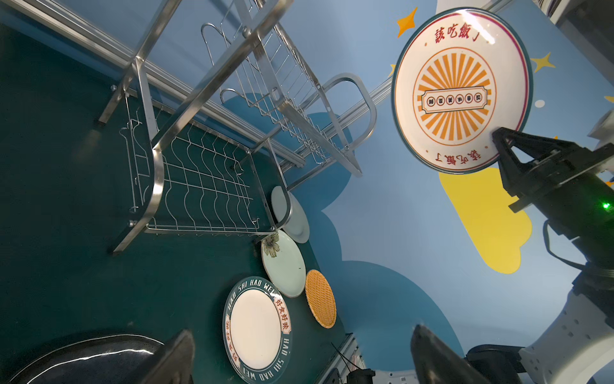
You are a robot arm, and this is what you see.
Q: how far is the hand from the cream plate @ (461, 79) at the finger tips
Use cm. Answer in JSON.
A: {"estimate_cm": 35.8}
